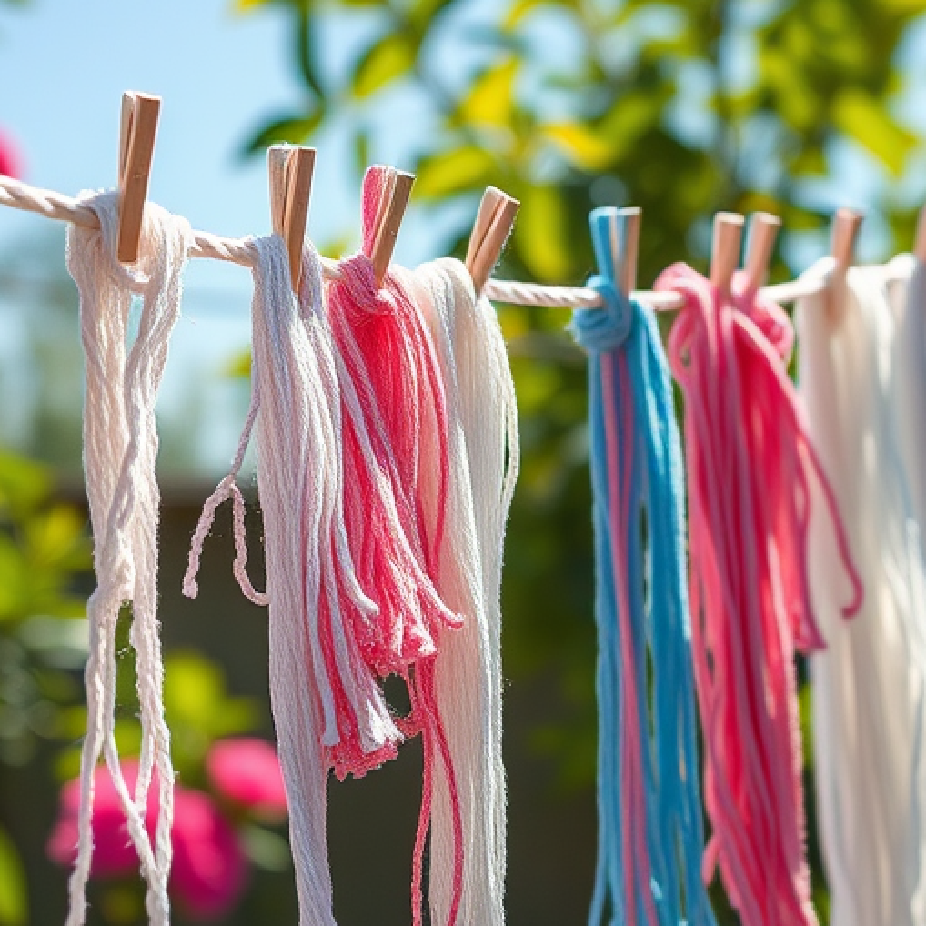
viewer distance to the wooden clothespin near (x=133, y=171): 2.7 feet
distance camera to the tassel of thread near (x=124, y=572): 2.8 feet
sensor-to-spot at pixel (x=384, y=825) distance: 5.8 feet
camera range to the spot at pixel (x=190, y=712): 5.4 feet
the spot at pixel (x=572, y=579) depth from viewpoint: 5.4 feet
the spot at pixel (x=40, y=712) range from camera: 5.5 feet
